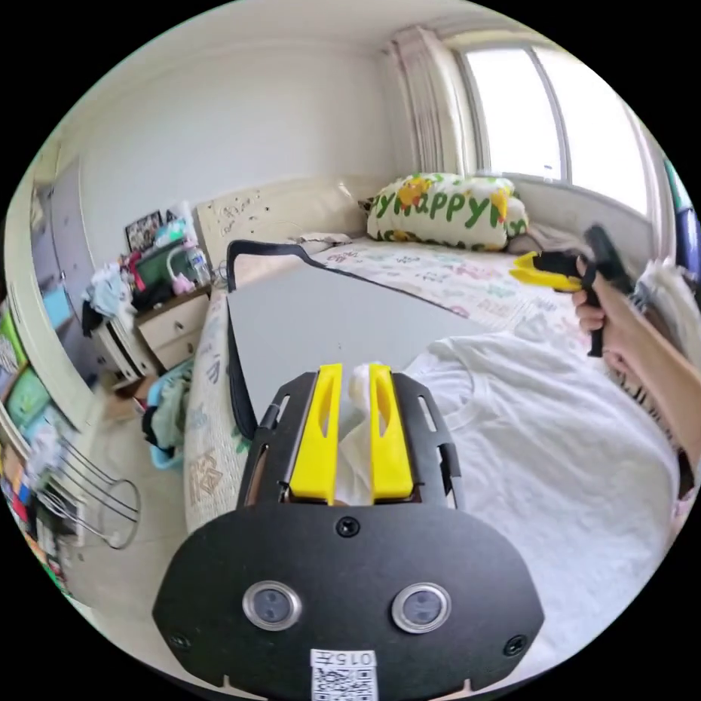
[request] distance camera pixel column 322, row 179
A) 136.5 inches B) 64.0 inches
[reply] B
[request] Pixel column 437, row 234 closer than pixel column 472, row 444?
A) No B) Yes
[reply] A
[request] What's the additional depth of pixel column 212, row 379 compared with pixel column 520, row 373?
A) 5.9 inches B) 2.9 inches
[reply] A
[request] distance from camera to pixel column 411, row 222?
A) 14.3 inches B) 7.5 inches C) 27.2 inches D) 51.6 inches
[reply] D
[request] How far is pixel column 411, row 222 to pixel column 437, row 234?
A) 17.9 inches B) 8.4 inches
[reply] B
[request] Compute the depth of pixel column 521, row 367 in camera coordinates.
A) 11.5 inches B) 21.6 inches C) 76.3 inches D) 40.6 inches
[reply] A
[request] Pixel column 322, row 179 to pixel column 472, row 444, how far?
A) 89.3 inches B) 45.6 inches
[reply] A
